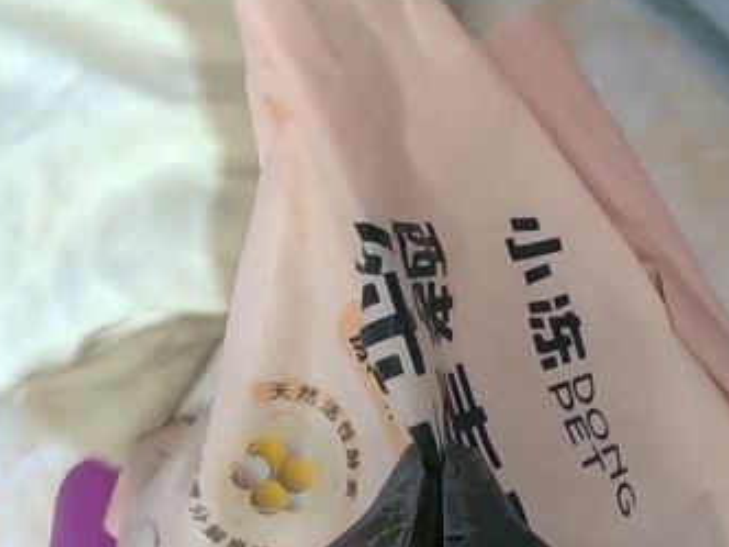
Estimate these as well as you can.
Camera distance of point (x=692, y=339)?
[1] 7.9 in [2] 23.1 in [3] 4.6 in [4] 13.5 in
1
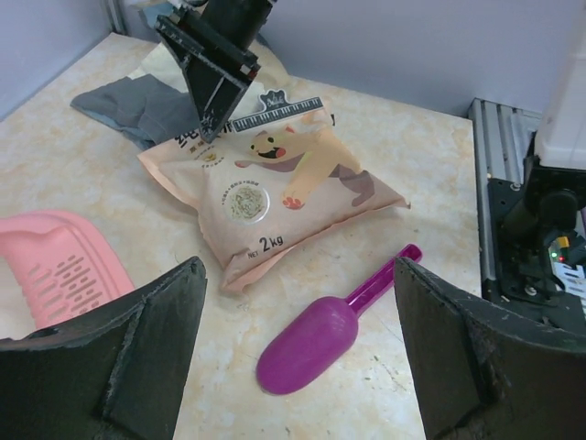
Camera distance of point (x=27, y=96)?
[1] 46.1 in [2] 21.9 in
2
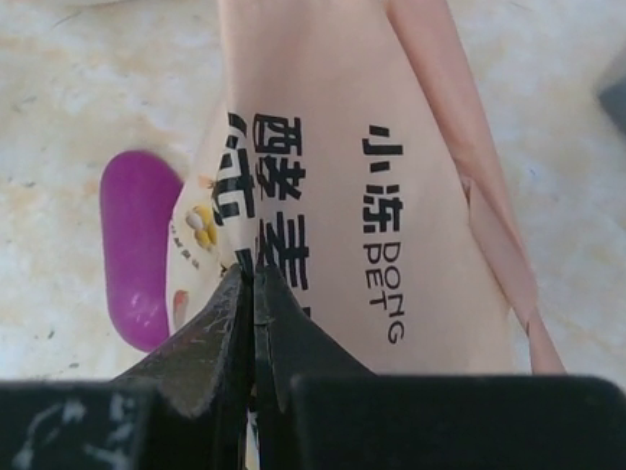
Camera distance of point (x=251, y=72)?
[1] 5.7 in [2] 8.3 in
1
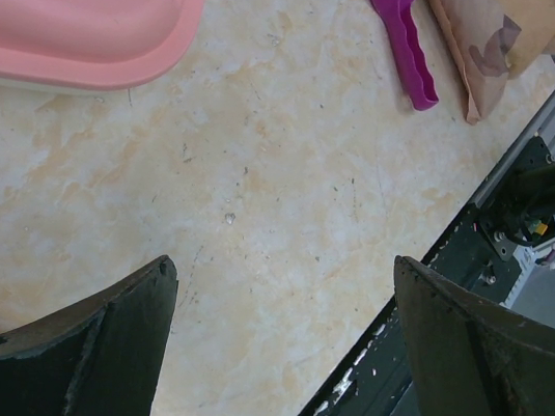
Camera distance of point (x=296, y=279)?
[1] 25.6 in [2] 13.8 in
2
